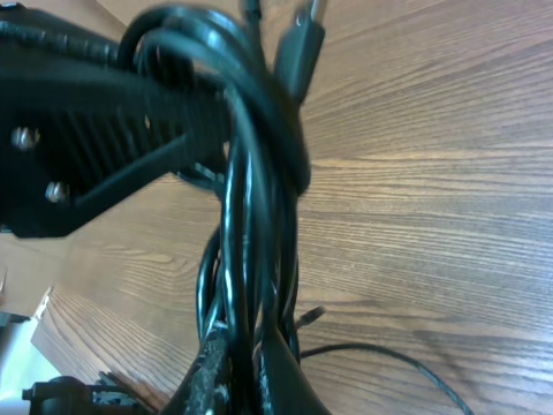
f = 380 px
How far left/right, up/down and in/out from the fingertips is the black plug @ 300,45? Report lengths in inches. Number only. Positive means right and up and forward.
Answer:
(+0.4, +2.7, +1.4)
